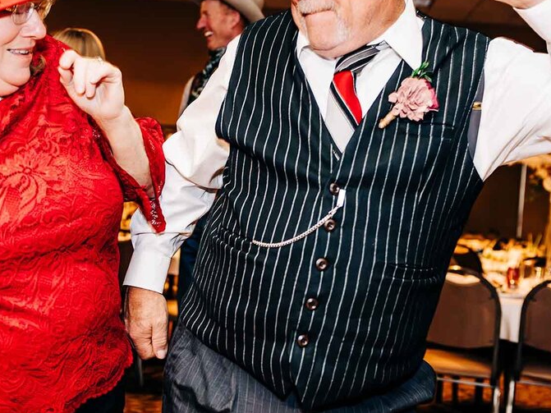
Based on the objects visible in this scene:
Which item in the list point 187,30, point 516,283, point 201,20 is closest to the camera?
point 201,20

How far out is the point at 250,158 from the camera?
5.28 feet

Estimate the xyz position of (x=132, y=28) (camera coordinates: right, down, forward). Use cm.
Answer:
(-196, -245, 1166)

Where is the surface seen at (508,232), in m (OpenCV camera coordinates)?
(3.20, 0.36, 11.99)

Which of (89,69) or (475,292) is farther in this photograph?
(475,292)

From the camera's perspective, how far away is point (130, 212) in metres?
7.77

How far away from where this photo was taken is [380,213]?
1.48 meters

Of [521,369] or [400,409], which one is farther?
[521,369]

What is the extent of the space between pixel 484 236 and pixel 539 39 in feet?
11.4

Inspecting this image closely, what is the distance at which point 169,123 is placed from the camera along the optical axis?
1165cm

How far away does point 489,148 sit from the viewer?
1.53 m

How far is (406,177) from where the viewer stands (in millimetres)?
1473

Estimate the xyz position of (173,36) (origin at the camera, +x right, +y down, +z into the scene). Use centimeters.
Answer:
(-140, -234, 1171)

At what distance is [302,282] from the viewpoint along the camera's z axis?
58.7 inches

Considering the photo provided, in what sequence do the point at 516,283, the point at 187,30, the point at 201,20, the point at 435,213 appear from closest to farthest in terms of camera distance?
the point at 435,213
the point at 201,20
the point at 516,283
the point at 187,30

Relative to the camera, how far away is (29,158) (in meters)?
1.53

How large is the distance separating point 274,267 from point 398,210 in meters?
0.24

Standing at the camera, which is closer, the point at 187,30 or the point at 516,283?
the point at 516,283

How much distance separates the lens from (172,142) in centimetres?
182

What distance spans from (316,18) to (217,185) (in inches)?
19.1

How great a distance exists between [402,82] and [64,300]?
2.35 ft

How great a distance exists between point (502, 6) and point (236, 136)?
31.3ft

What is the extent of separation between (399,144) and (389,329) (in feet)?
1.06
